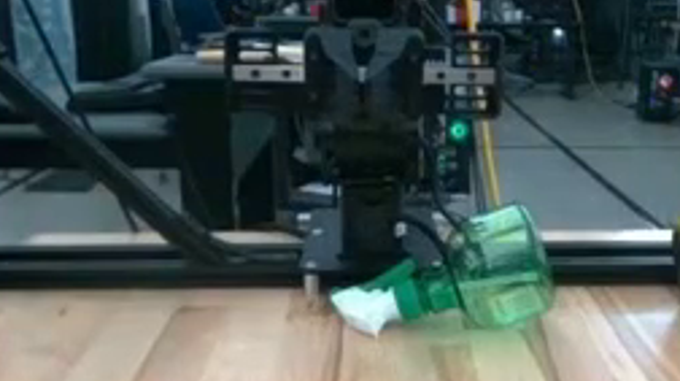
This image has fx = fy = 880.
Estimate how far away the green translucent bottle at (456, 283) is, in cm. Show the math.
Actual span ≈ 11.9 cm
Edge pixels: (398, 303), (544, 254)
Span in the image = √((544 − 398)² + (303 − 254)²) = 154 px
Distance from the camera = focal length × actual span ÷ span in the image = 880 × 11.9 ÷ 154 = 68.0 cm
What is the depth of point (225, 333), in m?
0.664
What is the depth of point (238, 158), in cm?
127.5
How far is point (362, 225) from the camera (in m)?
0.734
